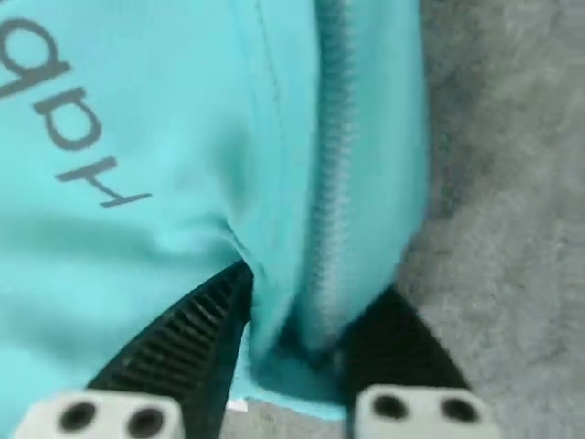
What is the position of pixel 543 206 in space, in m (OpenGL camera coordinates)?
(0.071, 0.002, -0.116)

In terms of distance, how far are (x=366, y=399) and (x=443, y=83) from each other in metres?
0.08

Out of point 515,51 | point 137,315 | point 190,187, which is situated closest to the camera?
point 515,51

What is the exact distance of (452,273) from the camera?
12.7cm

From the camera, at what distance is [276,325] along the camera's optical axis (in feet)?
0.38

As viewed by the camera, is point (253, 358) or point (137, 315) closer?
point (253, 358)

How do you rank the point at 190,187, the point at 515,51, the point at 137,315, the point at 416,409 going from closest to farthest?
1. the point at 416,409
2. the point at 515,51
3. the point at 190,187
4. the point at 137,315

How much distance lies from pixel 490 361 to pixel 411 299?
0.04 m

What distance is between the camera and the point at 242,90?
4.18 inches

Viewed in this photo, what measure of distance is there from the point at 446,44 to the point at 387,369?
77mm

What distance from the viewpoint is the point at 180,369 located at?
0.284ft

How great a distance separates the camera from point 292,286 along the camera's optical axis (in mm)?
110

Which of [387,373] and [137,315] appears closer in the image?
[387,373]

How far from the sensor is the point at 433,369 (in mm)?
85

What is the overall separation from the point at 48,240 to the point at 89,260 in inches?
0.55

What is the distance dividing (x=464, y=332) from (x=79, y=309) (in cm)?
13.0

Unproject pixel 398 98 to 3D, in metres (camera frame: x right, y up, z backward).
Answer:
(0.025, 0.026, -0.094)

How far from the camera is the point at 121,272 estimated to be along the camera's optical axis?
0.14 m

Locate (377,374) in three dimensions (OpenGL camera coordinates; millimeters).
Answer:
(18, -33, -85)

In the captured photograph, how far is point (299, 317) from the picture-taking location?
4.49 inches

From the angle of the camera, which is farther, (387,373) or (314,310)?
(314,310)

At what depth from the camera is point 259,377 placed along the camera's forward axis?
0.12 metres

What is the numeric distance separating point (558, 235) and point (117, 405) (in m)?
0.12
